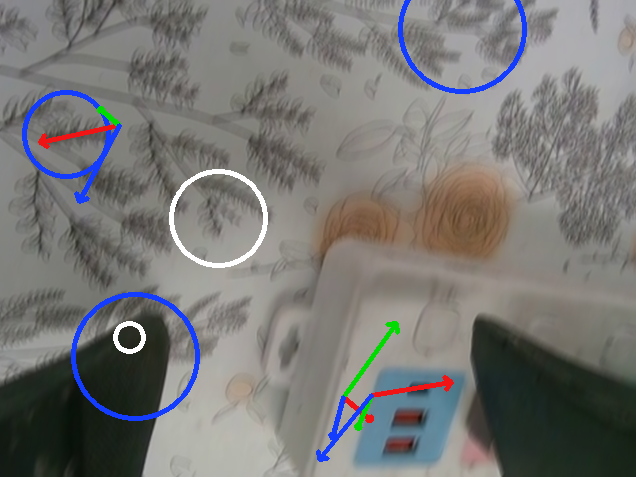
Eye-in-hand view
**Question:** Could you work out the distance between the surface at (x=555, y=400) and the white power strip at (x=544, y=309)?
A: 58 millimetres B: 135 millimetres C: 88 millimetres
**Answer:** C: 88 millimetres

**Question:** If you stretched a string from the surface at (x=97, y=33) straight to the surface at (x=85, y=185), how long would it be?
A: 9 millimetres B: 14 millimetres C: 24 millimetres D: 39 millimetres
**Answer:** D: 39 millimetres

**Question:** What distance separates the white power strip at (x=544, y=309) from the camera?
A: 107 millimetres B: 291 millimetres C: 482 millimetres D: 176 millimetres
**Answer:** D: 176 millimetres

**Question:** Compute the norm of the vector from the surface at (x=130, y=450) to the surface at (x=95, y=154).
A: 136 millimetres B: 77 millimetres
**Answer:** B: 77 millimetres

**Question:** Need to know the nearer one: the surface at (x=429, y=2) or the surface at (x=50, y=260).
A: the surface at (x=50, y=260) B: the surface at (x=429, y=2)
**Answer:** A: the surface at (x=50, y=260)

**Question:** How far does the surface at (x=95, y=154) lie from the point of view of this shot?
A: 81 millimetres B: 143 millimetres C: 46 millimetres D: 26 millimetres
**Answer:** B: 143 millimetres

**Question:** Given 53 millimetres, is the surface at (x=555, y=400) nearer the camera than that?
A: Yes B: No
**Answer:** B: No

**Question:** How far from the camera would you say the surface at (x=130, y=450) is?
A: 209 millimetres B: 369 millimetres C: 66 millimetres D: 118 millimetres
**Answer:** D: 118 millimetres

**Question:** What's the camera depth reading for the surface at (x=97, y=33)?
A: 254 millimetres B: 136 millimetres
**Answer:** B: 136 millimetres

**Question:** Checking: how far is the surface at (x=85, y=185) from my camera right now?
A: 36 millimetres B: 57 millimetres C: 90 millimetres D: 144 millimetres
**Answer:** D: 144 millimetres

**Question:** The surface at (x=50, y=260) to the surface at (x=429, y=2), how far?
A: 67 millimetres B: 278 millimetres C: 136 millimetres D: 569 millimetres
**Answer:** C: 136 millimetres

